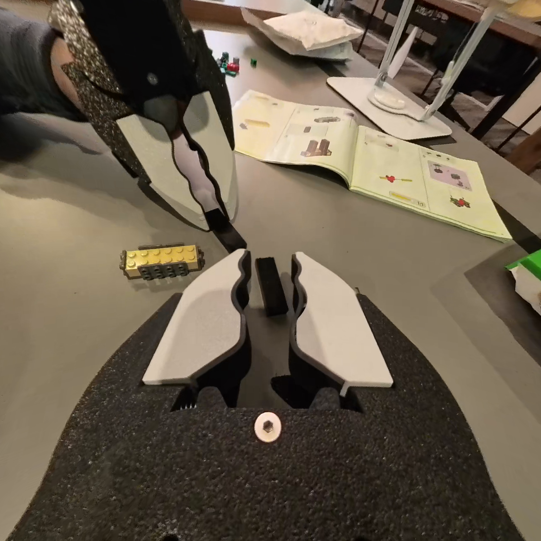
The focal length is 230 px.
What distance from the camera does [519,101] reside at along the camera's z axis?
101.30 inches

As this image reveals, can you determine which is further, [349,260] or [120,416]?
[349,260]

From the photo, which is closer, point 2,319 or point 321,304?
point 321,304

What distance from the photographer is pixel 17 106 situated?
0.21 meters

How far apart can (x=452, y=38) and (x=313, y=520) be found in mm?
2277

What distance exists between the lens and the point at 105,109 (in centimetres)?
14.4

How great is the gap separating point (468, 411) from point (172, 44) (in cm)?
31.4

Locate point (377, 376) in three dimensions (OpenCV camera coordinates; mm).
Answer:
(30, 30, 64)

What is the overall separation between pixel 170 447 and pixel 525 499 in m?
0.22

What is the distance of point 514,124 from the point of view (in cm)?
265.5

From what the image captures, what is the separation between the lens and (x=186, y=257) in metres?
0.17

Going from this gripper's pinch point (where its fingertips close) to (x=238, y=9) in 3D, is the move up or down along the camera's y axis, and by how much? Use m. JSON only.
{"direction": "up", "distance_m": 0.604}

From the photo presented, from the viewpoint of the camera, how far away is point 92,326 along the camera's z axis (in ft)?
0.48

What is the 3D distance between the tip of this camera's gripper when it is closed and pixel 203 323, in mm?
74

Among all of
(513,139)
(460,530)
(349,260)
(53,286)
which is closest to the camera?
(460,530)

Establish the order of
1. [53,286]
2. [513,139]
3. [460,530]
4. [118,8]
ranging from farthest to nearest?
[513,139]
[53,286]
[118,8]
[460,530]

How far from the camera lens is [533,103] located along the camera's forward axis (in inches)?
97.28

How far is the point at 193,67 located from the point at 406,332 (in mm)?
251

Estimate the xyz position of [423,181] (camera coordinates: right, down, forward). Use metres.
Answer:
(0.211, -0.123, 0.313)

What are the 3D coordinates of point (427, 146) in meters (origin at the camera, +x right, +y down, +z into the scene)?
(0.262, -0.208, 0.381)

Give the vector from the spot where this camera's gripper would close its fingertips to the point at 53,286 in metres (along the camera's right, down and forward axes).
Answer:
(-0.149, 0.021, 0.013)

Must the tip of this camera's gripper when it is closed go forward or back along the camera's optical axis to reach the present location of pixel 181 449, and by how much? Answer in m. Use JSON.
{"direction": "back", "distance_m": 0.097}

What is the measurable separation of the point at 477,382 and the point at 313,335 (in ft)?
0.60

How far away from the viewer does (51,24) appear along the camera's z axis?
12.5 cm

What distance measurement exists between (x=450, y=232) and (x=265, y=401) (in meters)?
0.28

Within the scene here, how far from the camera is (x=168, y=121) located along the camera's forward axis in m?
0.17
